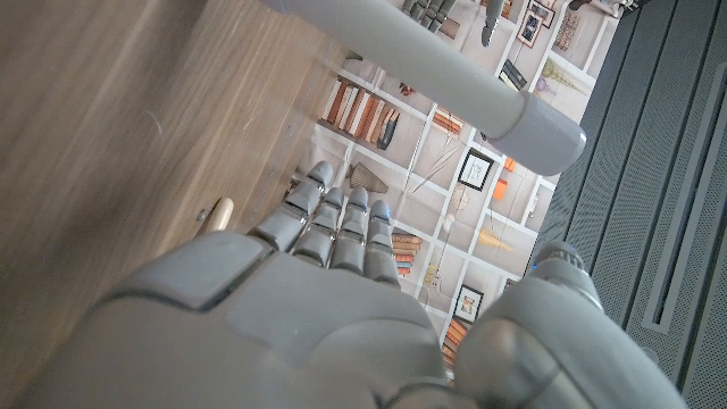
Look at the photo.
Looking at the spot at (97, 50) and the pipe at pixel (432, 66), the one further back is the pipe at pixel (432, 66).
Looking at the spot at (658, 259) and the spot at (411, 161), the one further back is the spot at (658, 259).
Looking at the spot at (471, 203) and the spot at (136, 128), the one further back is the spot at (471, 203).
Looking at the spot at (108, 69) and the spot at (478, 310), the one further back is the spot at (478, 310).
